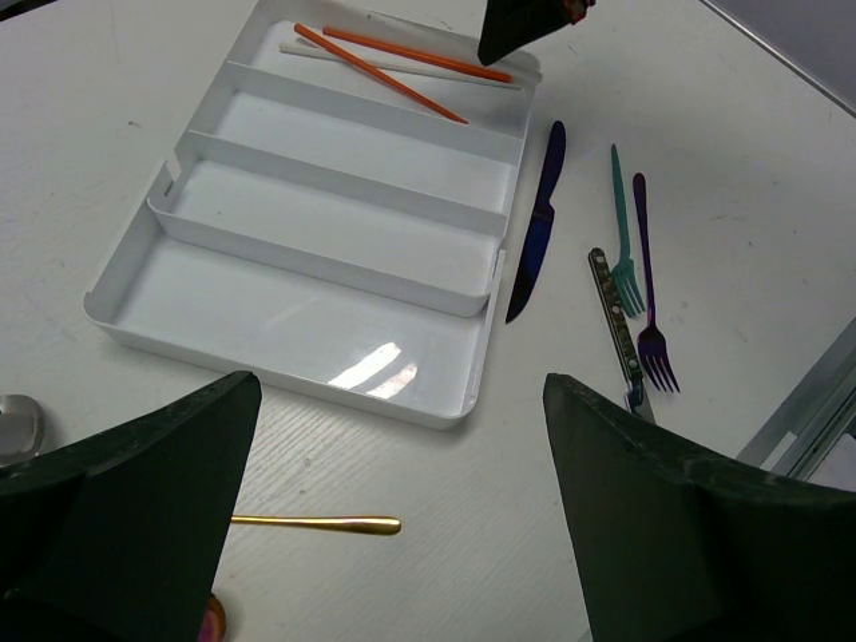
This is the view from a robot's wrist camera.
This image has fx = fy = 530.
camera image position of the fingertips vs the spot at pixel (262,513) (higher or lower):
higher
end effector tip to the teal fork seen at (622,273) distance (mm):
346
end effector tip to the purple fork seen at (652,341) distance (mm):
334
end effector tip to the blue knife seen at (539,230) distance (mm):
334
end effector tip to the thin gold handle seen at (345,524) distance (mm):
234
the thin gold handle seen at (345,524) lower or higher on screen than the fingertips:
lower
